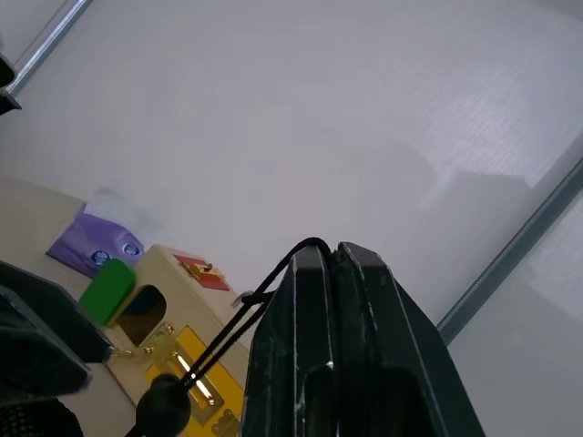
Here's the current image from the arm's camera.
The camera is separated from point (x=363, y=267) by 7.5cm.
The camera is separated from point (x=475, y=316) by 56.9cm.
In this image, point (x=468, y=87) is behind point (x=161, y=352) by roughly 27.4cm.
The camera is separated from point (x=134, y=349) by 35.9cm.
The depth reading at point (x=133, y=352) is 35.8cm.
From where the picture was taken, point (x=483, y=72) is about 62.1cm away.
